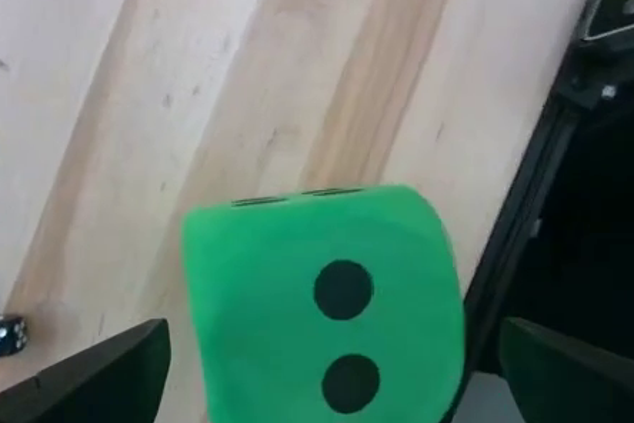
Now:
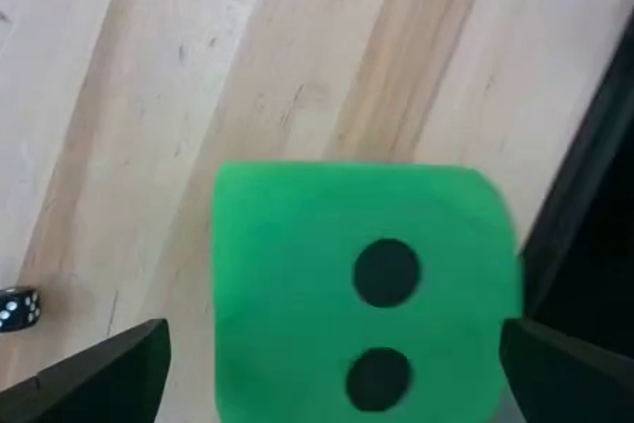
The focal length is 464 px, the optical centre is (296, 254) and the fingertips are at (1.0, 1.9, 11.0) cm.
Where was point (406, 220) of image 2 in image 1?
[357, 243]
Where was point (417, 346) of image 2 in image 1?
[380, 351]
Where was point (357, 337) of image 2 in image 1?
[325, 347]
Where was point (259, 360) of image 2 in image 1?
[247, 372]
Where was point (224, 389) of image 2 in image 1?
[214, 400]
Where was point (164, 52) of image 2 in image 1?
[152, 99]
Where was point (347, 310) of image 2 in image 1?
[314, 324]
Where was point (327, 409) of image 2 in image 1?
[308, 413]
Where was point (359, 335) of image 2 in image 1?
[326, 344]
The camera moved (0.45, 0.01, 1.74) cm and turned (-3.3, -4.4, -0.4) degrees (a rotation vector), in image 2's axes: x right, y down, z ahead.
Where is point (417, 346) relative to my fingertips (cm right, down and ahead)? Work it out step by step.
Match in image 1: (380, 351)
Lens distortion: small, but there's too little parallax to triangulate reliably
Depth ≈ 11.3 cm
Right of the camera = (x − centre x) × depth ÷ focal length = (417 − 296) × 11.3 ÷ 464 = 2.9 cm
Down from the camera = (y − centre y) × depth ÷ focal length = (346 − 254) × 11.3 ÷ 464 = 2.2 cm
From the fingertips = (right, down, depth) − fingertips = (2.9, 2.2, 11.3) − (1.0, 1.9, 11.0) = (1.9, 0.3, 0.3) cm
Between the fingers? yes
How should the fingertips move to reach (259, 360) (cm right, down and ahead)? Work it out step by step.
Match in image 1: (247, 372)
Lens distortion: small
Without the rotation = (247, 372) rotated by (3.3, 4.4, 0.4) degrees = (282, 343)
Parallax in x = 282 − 259 = 23 px
Pixels from centre = 282 − 296 = -14 px
Depth = (focal length × move right − pixels from centre × move ahead) ÷ parallax = (464 × 0.45 − (-14) × 1.74) ÷ 23 = (208.8 − (-24.36)) ÷ 23 = 233.16 ÷ 23 = 10.1 cm
Right of the camera = (x − centre x) × depth ÷ focal length = (259 − 296) × 10.1 ÷ 464 = -0.8 cm
Down from the camera = (y − centre y) × depth ÷ focal length = (360 − 254) × 10.1 ÷ 464 = 2.3 cm
From the fingertips = (right, down, depth) − fingertips = (-0.8, 2.3, 10.1) − (1.0, 1.9, 11.0) = (-1.8, 0.4, -0.9) cm
Between the fingers? yes
